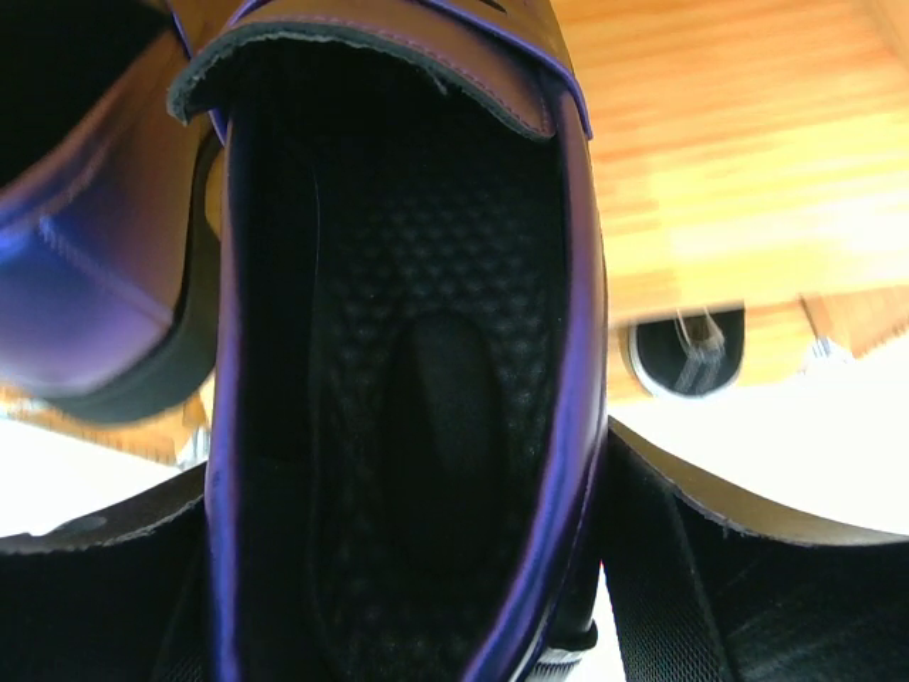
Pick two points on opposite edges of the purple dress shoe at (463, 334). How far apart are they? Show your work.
Actual size ≈ 6.9 cm
Edge pixels: (219, 354), (604, 324)
Size in the image = √((604 − 219)² + (354 − 324)²) = 386 px
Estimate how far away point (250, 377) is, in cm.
9.9
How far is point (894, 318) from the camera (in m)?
0.282
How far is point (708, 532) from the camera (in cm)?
7.6
